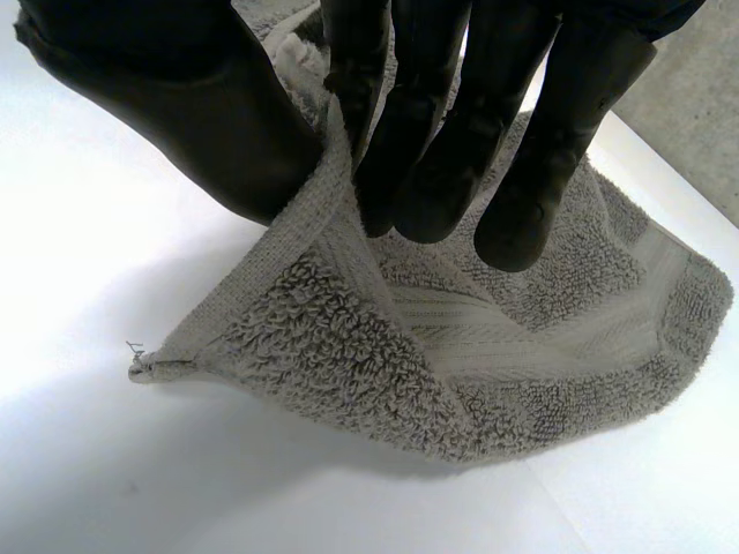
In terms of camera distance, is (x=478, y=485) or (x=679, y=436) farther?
(x=679, y=436)

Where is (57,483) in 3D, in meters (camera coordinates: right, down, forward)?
(-0.077, 0.053, 0.113)

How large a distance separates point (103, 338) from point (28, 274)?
1.26 inches

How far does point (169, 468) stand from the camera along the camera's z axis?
4.91 inches

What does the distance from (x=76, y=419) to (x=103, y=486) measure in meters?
0.020

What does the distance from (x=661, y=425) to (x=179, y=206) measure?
0.251 meters

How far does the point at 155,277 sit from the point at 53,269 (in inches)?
1.17

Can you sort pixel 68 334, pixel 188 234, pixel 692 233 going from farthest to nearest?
pixel 692 233 → pixel 188 234 → pixel 68 334

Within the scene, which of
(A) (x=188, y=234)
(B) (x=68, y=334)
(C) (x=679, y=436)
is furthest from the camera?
(C) (x=679, y=436)

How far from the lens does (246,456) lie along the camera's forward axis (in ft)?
0.439

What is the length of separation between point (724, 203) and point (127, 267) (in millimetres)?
653

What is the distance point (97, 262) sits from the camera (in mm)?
150

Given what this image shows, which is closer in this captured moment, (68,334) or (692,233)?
(68,334)

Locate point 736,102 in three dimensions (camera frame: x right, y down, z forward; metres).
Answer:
(0.426, -0.197, 0.518)

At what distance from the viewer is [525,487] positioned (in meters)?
0.171

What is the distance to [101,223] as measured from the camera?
15.9 centimetres

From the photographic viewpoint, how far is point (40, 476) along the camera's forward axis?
113 millimetres

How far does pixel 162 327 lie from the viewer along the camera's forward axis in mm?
146

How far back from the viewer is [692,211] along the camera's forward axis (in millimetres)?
502

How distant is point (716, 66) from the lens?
0.523 meters

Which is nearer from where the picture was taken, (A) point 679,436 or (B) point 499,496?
(B) point 499,496

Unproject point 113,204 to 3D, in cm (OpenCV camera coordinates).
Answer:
(-9.2, -2.5, 16.5)

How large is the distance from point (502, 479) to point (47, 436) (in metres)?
0.147
